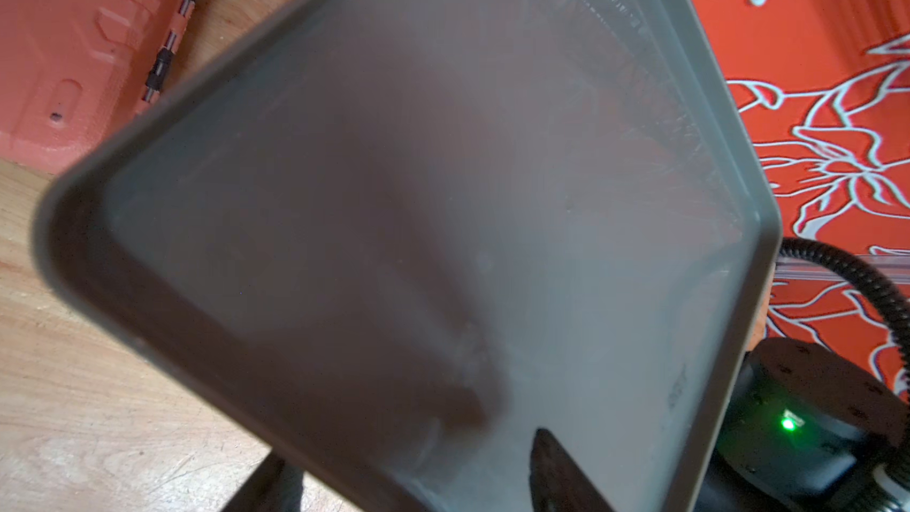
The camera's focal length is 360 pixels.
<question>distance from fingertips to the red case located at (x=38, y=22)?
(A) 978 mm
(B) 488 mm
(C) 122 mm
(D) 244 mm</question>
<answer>(D)</answer>
